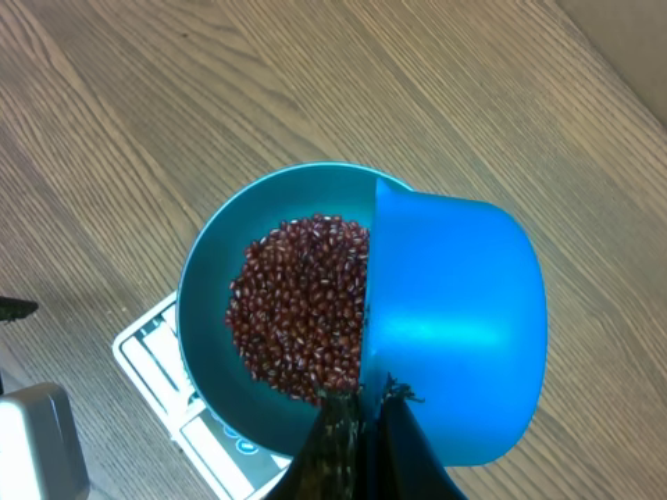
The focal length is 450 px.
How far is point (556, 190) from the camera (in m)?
0.389
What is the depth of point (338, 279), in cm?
30.5
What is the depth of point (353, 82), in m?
0.383
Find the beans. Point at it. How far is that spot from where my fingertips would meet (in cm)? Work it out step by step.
Where the fingertips would meet: at (375, 413), depth ~ 9.5 cm
Beans: at (299, 306), depth ~ 29.8 cm
Ahead = object depth - fingertip depth = 29.8 - 9.5 = 20.3 cm
Right of the fingertips ~ -5.1 cm
Down from the fingertips ~ 0.4 cm
Distance = sqrt(ahead**2 + right**2 + down**2) = sqrt(20.3**2 + (-5.1)**2 + 0.4**2) = 20.9 cm
